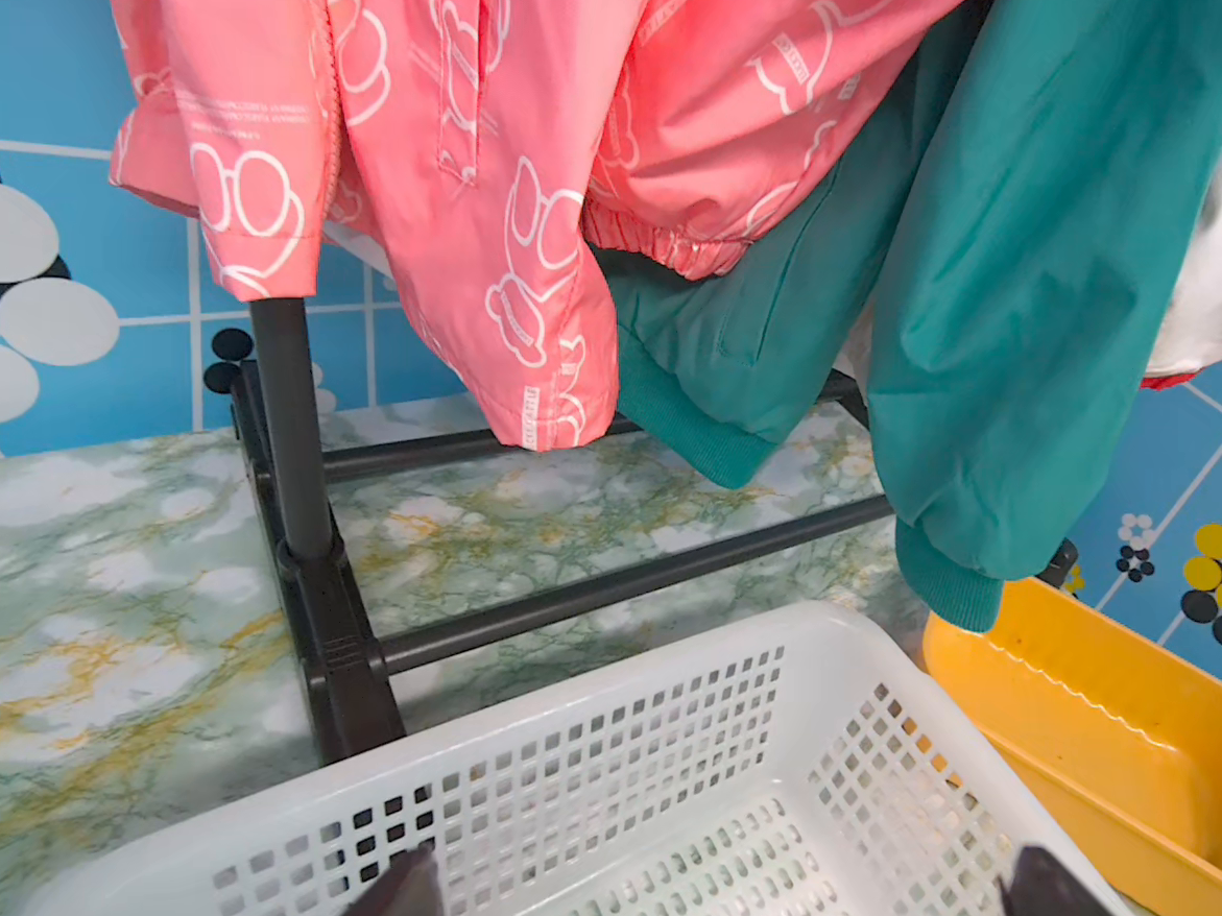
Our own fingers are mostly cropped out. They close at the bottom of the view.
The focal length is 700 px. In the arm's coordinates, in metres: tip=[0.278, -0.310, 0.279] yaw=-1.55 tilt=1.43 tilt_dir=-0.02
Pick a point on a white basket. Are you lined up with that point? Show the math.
White basket: pixel (652, 660)
Going straight down, the gripper lands: below the picture
Offset right in the picture ≈ 0.015 m
Offset up in the picture ≈ 0.172 m
Picture right, in the arm's axes = (cos(yaw), sin(yaw)) = (cos(-1.55), sin(-1.55)) = (0.021, -1.000)
Picture up, in the arm's axes = (-sin(yaw), cos(yaw)) = (1.000, 0.021)
Move = offset right · picture right + offset up · picture up = 0.015 · (0.021, -1.000) + 0.172 · (1.000, 0.021) = (0.172, -0.011) m
New position = tip + move = (0.278, -0.310) + (0.172, -0.011) = (0.450, -0.321) m
Distance to move = √(0.172² + (-0.011)²) = 0.172 m
Lined up (within 0.02 m)? 0.172 ≥ 0.02, so no
